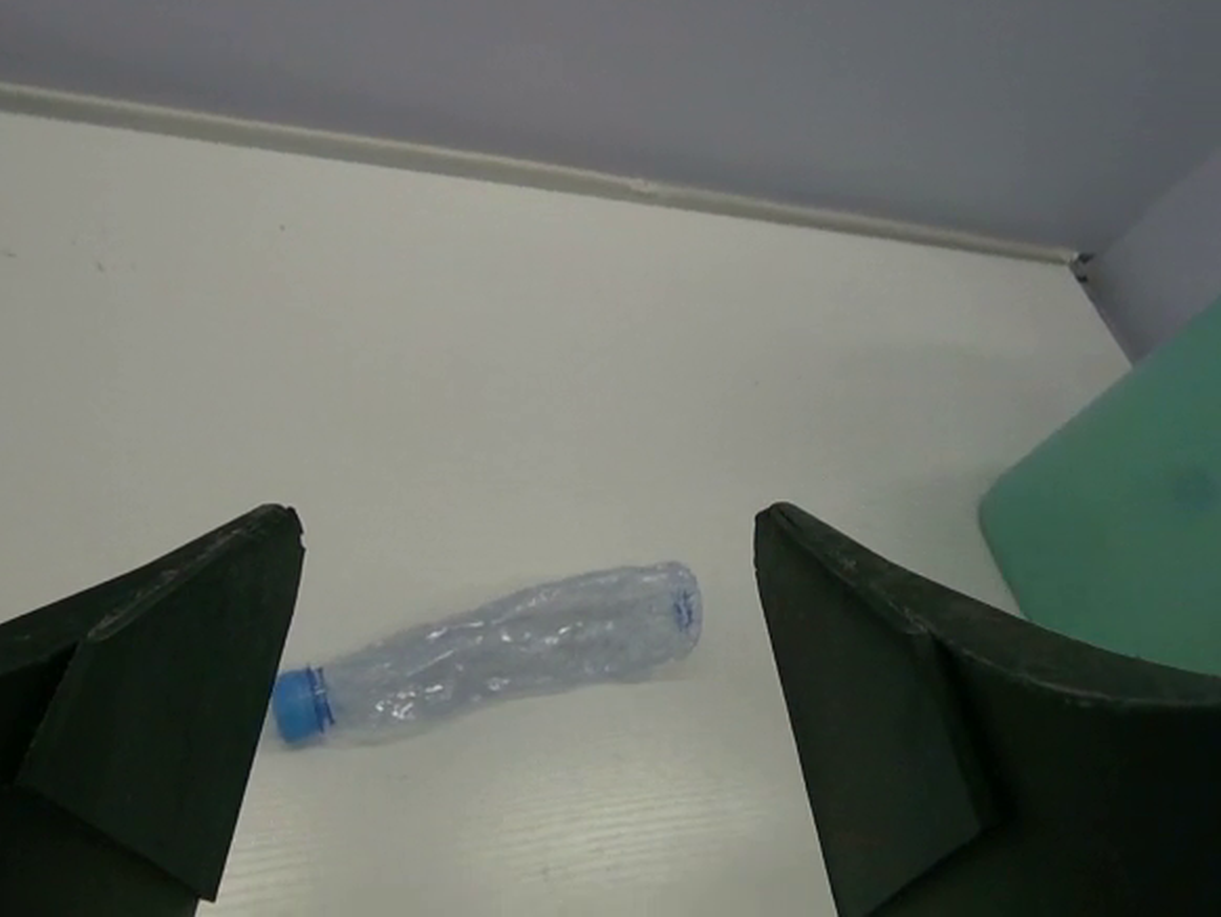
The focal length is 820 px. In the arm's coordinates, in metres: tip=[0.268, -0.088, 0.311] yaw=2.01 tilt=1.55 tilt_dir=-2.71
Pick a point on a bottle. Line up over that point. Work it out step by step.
Bottle: pixel (607, 624)
Where the gripper would land: (362, 845)
Error right in the image ≈ 0.122 m
Error up in the image ≈ 0.122 m
Image right, in the arm's axes = (cos(yaw), sin(yaw)) = (cos(2.01), sin(2.01)) = (-0.425, 0.905)
Image up, in the arm's axes = (-sin(yaw), cos(yaw)) = (-0.905, -0.425)
Move = error right · image right + error up · image up = 0.122 · (-0.425, 0.905) + 0.122 · (-0.905, -0.425) = (-0.162, 0.059) m
Goal = tip + move = (0.268, -0.088) + (-0.162, 0.059) = (0.106, -0.029) m
Length of the move = √((-0.162)² + 0.059²) = 0.172 m
Lined up before moving (within 0.02 m)? 0.172 ≥ 0.02, so no
